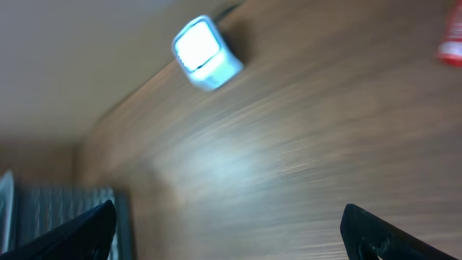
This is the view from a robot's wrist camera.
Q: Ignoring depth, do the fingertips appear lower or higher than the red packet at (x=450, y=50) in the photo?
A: The fingertips are lower in the photo.
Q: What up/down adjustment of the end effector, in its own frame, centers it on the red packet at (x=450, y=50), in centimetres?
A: The up/down move of the end effector in its own frame that lines it up with the red packet at (x=450, y=50) is 4.0 centimetres up.
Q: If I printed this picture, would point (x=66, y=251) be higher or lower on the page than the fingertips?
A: In the picture, point (x=66, y=251) appears lower than the fingertips.
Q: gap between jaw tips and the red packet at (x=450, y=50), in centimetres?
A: The fingertips are 37.2 centimetres from the red packet at (x=450, y=50).
